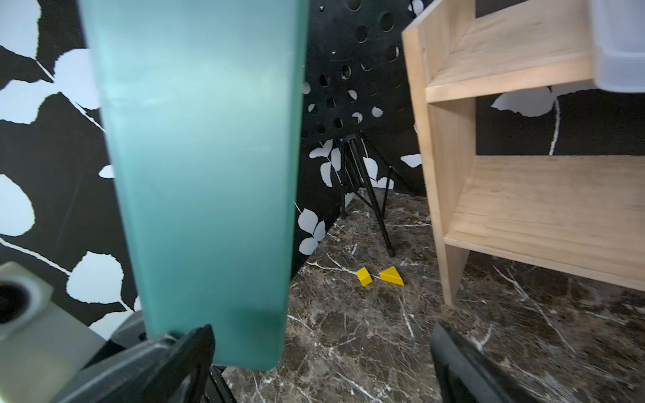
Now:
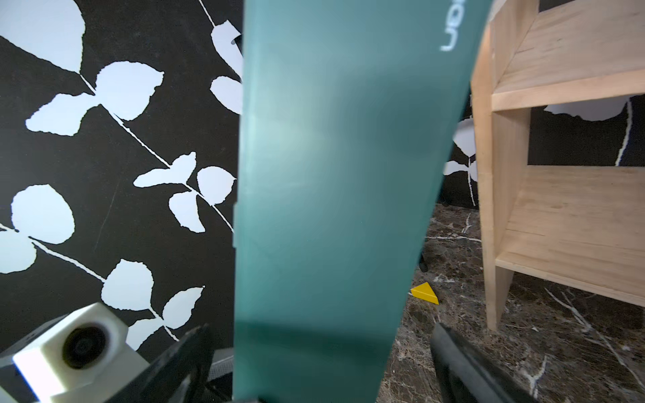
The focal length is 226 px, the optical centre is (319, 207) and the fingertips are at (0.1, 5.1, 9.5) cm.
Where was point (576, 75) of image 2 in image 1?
[485, 73]
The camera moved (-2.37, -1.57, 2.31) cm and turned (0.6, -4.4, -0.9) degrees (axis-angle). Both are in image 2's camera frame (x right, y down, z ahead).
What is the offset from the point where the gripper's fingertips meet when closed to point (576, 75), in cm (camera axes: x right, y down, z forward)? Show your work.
In image 1: (485, 73)
Lens distortion: small
Corrected for the turn = (485, 73) rotated by (-0.6, 4.4, 0.9) degrees = (514, 71)
Shift in x = 514 - 576 = -62 px
Pixels from centre = 514 - 319 = 195 px
Depth = (focal length * move right - pixels from centre * move ahead) / shift = (226 * (-2.37) - 195 * 2.31) / (-62) = (-535.62 - 450.45) / (-62) = -986.07 / (-62) = 15.9 cm
Right of the camera ≈ 18.1 cm
Down from the camera ≈ -8.7 cm
Offset = (right, down, depth) - fingertips = (18.1, -8.7, 15.9) - (0.1, 5.1, 9.5) = (18.0, -13.8, 6.4) cm
Is that point where the fingertips would close? no
